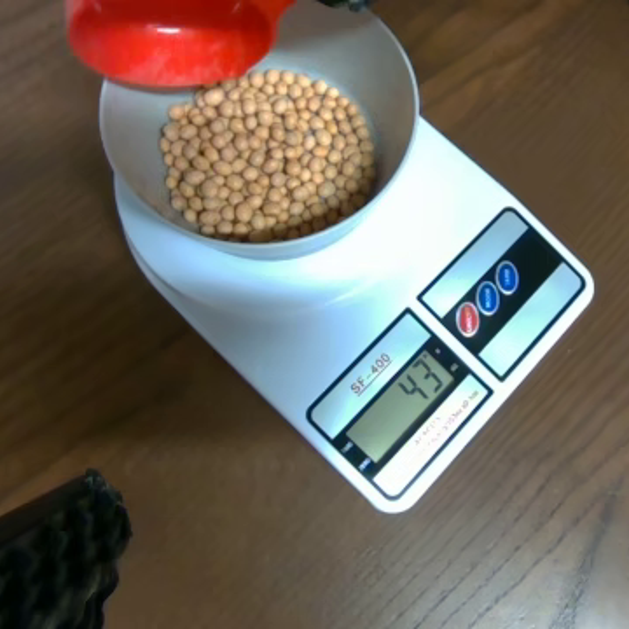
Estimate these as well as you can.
### I'm trying to aim at the white bowl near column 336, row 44 — tell me the sideways and up/down shift. Roughly is fine.
left: 22 mm and up: 69 mm

### I'm aiming for the blue round button near column 507, row 271: left or right from here?
right

### Is the arm lined up on the scale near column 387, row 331, give or take 30 mm? True or false?
false

